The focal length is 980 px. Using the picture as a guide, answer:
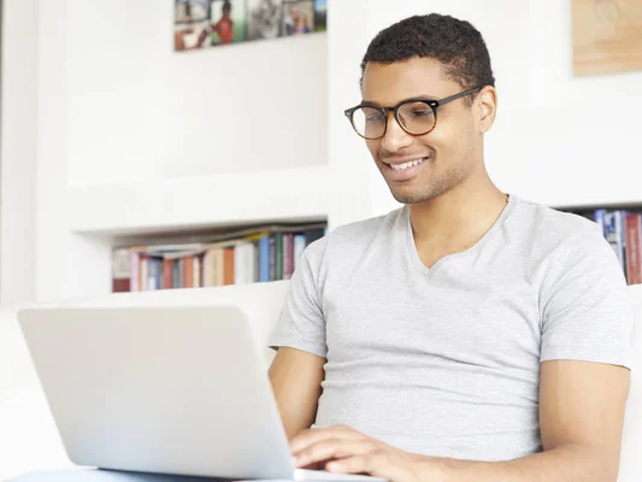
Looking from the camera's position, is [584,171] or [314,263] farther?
[584,171]

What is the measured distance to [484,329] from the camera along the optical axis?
4.86 ft

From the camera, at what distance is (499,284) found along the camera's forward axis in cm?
150

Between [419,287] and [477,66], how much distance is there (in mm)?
400

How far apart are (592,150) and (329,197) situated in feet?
2.25

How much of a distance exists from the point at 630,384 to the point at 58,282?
1982mm

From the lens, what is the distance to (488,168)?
8.06ft

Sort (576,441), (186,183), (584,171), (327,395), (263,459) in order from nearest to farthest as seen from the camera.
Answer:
(263,459) → (576,441) → (327,395) → (584,171) → (186,183)

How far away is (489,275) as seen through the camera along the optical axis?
1.52m

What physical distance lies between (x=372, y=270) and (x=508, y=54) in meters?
1.15

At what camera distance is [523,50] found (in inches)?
101

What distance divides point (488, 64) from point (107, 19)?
1775 mm

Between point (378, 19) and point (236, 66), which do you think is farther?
point (236, 66)

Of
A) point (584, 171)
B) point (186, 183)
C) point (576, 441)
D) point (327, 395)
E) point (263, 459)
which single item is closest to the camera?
point (263, 459)

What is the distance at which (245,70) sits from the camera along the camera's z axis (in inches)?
121

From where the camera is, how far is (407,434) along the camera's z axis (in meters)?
1.46

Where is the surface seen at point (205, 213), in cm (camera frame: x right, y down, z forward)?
(-33, -8, 277)

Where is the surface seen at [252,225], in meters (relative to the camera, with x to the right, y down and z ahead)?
(-0.20, -0.04, 2.87)

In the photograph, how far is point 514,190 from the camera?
243 cm

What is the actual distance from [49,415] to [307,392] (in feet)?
1.75

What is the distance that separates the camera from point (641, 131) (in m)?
2.32

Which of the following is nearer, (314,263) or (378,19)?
(314,263)

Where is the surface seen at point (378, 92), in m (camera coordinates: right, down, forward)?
(0.10, -0.25, 1.61)
